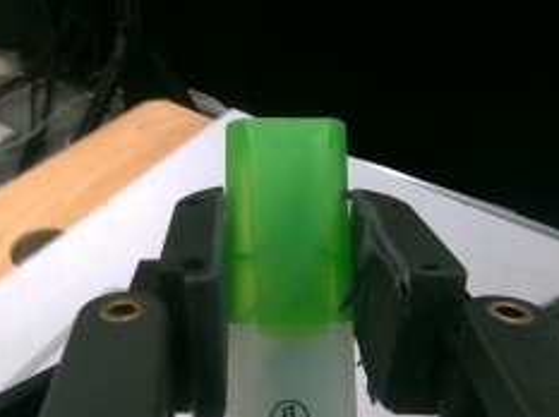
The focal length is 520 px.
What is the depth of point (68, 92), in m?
1.866
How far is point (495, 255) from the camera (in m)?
0.428
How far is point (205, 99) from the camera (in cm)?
144.8
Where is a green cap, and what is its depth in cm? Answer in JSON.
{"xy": [289, 221], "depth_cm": 9.1}
